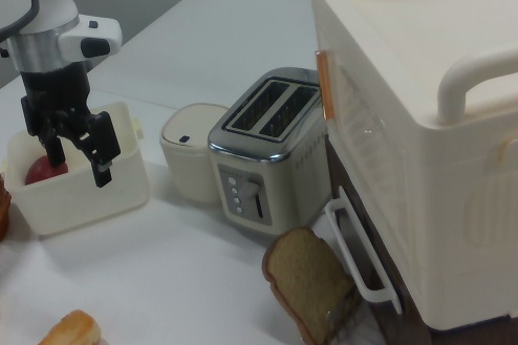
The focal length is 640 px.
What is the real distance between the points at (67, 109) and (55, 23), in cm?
11.3
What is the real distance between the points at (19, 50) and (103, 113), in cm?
12.1
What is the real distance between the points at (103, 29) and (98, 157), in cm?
15.8
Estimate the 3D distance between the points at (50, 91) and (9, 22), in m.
0.122
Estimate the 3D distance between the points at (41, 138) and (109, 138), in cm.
12.5
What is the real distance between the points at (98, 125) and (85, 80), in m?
0.059
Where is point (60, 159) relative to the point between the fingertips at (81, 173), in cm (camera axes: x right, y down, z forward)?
-3.3, -1.6, 2.6
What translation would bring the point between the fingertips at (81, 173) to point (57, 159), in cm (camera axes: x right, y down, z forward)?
-3.6, -1.6, 2.2
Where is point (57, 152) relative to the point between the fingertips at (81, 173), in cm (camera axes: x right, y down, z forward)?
-3.5, -2.6, 1.9
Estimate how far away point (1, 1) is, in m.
0.623
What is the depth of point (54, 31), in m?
0.698
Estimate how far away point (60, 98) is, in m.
0.739
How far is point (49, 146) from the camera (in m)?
0.840
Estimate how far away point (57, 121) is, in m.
0.788
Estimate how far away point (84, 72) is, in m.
0.759
